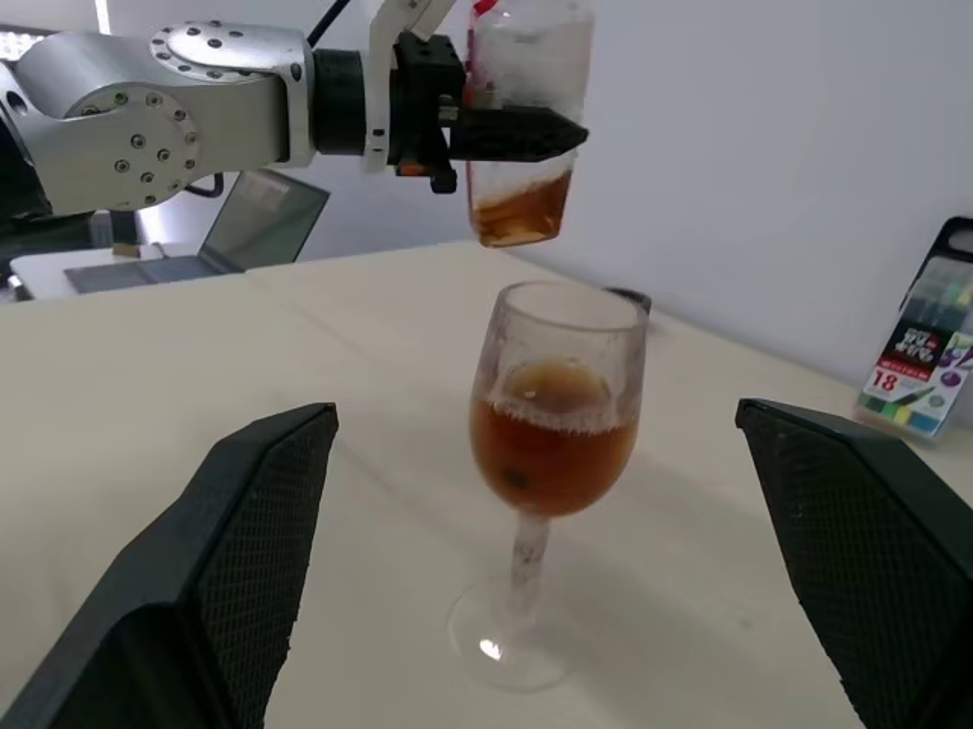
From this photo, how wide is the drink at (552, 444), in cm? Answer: 6 centimetres
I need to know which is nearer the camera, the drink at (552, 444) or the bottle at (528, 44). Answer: the drink
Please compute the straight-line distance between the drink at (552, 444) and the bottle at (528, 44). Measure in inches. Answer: 7 inches
